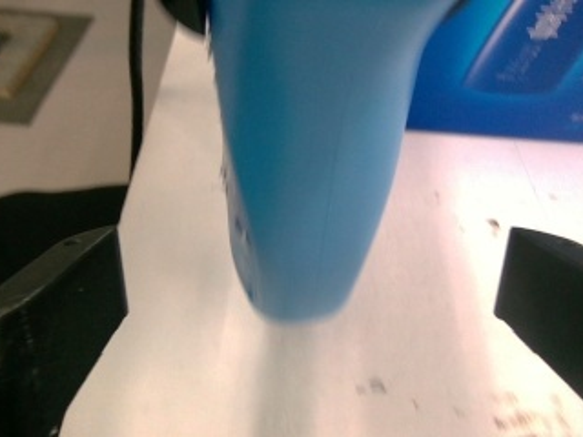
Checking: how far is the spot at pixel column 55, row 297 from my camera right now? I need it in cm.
around 6.6 centimeters
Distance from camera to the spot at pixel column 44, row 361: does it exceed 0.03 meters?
yes
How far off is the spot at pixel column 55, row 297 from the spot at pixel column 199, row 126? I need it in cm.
around 26.3 centimeters
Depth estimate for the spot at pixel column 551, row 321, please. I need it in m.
around 0.084 meters
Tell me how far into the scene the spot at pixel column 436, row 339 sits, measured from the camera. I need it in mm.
around 233 millimeters
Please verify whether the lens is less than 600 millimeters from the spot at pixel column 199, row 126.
yes
